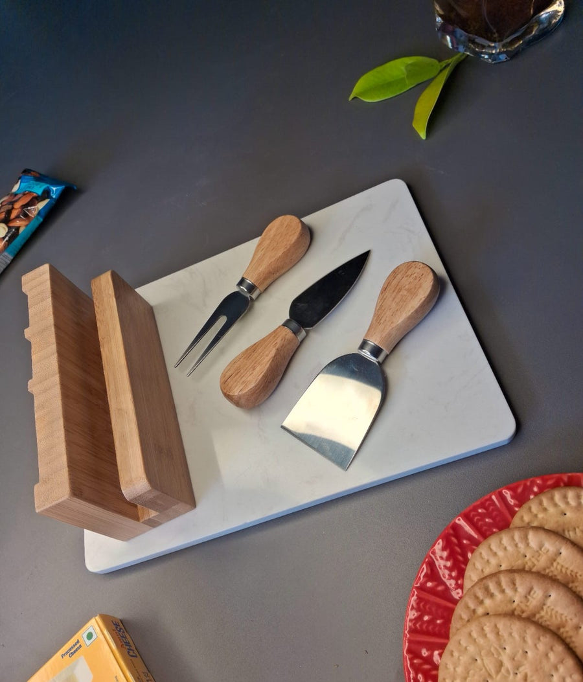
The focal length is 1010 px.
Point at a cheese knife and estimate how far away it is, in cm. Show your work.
Position in the image: (286, 338)
Endpoints: (229, 401), (365, 251)
Apparent span = √((365 − 229)² + (401 − 251)²) = 202 px
True span ≈ 11.6 cm
Distance = focal length × true span / apparent span = 1010 × 11.6 / 202 = 58.0 cm
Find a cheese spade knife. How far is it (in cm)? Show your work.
Position in the image: (361, 372)
Endpoints: (314, 449), (427, 265)
Apparent span = √((427 − 314)² + (449 − 265)²) = 216 px
True span ≈ 11.9 cm
Distance = focal length × true span / apparent span = 1010 × 11.9 / 216 = 55.6 cm
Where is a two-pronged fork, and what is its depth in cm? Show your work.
Position in the image: (256, 277)
Endpoints: (188, 375), (300, 221)
Apparent span = √((300 − 188)² + (375 − 221)²) = 190 px
True span ≈ 11.6 cm
Distance = focal length × true span / apparent span = 1010 × 11.6 / 190 = 61.7 cm
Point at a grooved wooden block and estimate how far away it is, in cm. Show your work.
Position in the image: (74, 412)
Endpoints: (45, 265), (96, 531)
Apparent span = √((96 − 45)² + (531 − 265)²) = 271 px
True span ≈ 14.8 cm
Distance = focal length × true span / apparent span = 1010 × 14.8 / 271 = 55.2 cm
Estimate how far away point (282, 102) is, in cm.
71.6
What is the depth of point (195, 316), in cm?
63.5
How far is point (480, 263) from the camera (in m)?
0.590
